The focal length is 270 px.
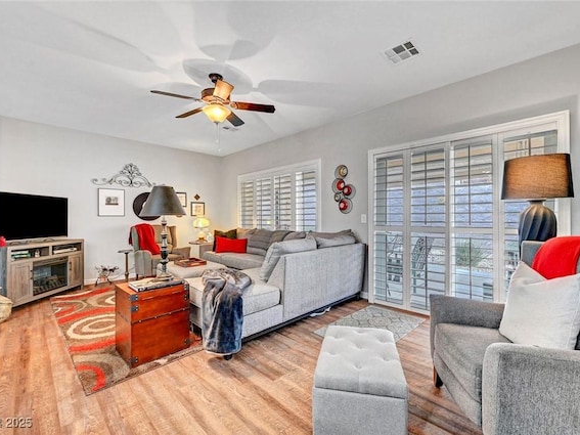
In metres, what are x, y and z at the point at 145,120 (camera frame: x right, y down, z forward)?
(-2.27, -1.54, 4.36)

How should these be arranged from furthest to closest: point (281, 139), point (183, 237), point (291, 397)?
1. point (183, 237)
2. point (281, 139)
3. point (291, 397)

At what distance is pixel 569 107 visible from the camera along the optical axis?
2.33 meters

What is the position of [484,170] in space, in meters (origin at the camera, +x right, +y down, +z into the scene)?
(2.10, -0.51, 2.79)

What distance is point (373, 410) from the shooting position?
1.27m

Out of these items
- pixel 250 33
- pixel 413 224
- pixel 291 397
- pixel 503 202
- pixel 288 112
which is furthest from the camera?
pixel 288 112

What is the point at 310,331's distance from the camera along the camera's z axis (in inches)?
112

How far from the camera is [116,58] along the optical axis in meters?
2.66

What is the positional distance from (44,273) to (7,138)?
7.09 feet

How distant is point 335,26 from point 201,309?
270 centimetres

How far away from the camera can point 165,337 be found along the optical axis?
7.70ft

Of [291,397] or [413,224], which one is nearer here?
[291,397]

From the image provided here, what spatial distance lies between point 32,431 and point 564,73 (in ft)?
15.7

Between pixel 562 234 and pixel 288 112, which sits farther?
pixel 288 112

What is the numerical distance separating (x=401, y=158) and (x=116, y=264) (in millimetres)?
5459

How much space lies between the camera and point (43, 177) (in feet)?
15.1

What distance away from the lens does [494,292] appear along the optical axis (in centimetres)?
272

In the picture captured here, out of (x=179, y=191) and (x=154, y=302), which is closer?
(x=154, y=302)

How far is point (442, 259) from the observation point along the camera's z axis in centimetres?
311

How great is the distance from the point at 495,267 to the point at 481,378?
199 cm

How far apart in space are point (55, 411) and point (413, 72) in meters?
4.06

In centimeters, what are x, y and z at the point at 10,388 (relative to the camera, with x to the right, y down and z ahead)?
(-195, 120, 197)

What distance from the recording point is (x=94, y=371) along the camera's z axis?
2165 mm
